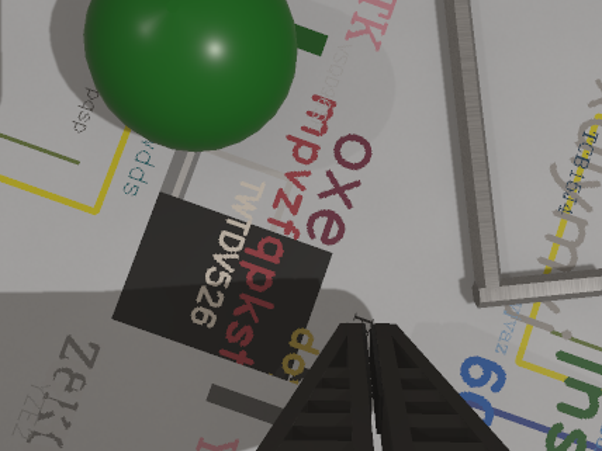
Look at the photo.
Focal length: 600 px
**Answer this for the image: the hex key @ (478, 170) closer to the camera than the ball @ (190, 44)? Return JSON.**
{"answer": false}

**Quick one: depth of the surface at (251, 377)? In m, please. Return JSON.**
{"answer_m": 0.133}

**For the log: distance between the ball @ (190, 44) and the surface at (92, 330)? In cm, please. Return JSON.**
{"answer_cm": 7.0}

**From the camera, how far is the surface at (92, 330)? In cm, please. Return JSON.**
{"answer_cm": 13.3}

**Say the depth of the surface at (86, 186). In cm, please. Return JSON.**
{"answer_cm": 13.4}

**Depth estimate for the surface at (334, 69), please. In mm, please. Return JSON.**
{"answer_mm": 135}

